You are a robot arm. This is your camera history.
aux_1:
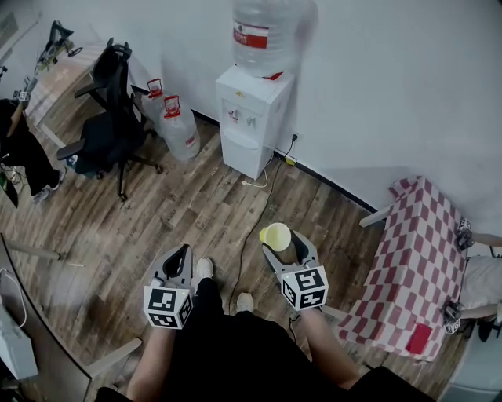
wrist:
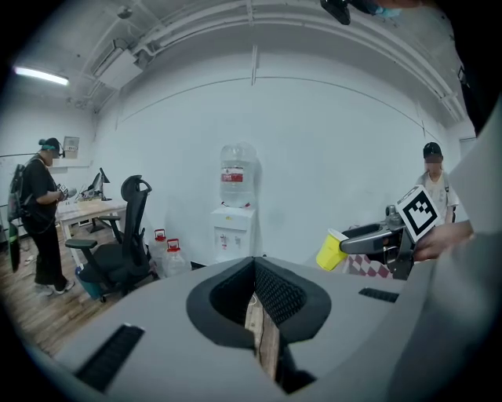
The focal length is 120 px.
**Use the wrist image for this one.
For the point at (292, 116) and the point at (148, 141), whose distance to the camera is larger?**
The point at (148, 141).

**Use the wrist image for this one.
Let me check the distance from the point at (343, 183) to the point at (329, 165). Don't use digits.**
Twenty centimetres.

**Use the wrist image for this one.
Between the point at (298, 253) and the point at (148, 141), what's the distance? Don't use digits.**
Two hundred four centimetres.

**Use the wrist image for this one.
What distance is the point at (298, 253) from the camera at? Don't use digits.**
One hundred three centimetres.

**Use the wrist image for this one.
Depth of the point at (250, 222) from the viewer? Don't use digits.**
Seventy-seven centimetres.

